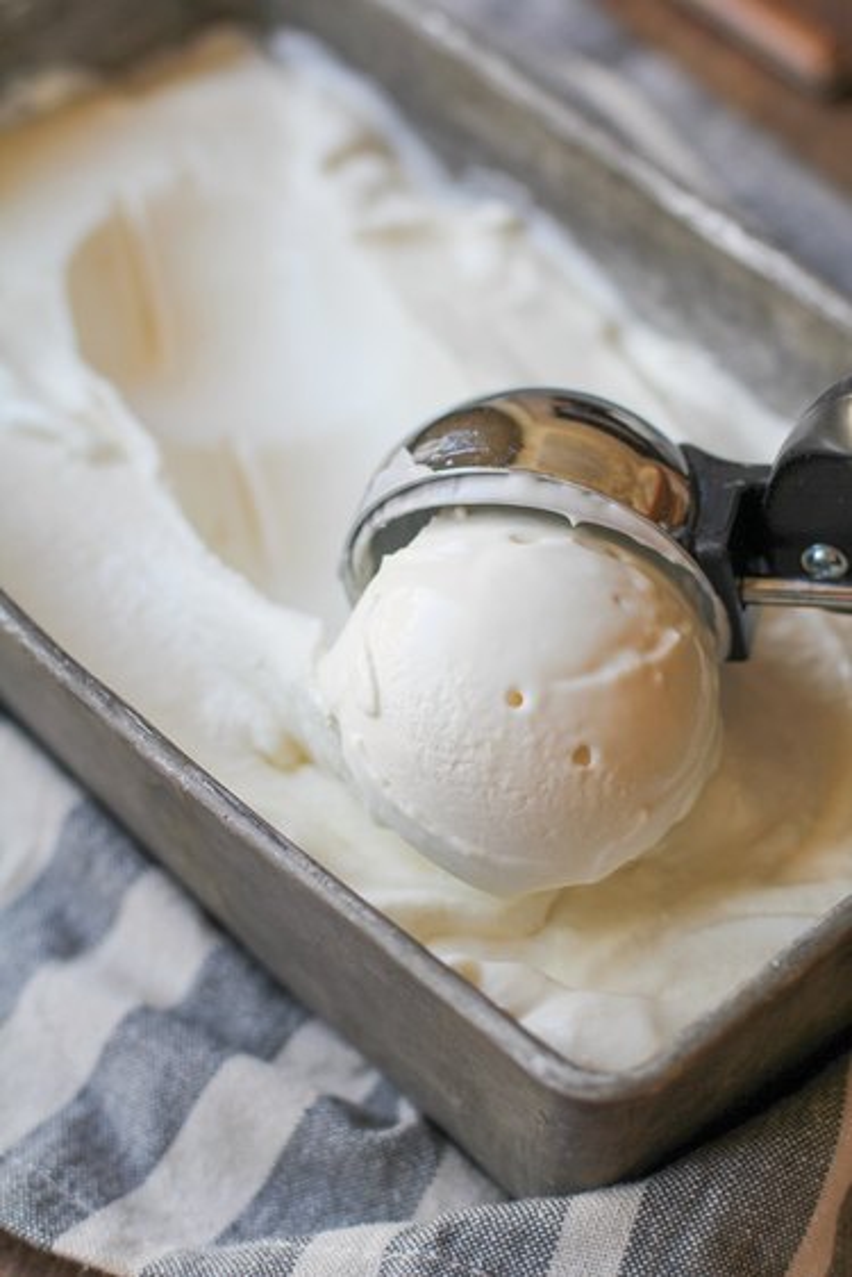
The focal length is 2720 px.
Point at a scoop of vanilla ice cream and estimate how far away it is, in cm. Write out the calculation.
Pixel: (523, 698)
Edge pixels: (346, 626), (705, 780)
Span in the image = √((705 - 346)² + (780 - 626)²) = 391 px
True span ≈ 5.2 cm
Depth = focal length · true span / span in the image = 2720 · 5.2 / 391 = 36.2 cm
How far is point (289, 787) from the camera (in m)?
0.392
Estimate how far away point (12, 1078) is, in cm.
39.5
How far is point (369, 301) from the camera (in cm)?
47.4
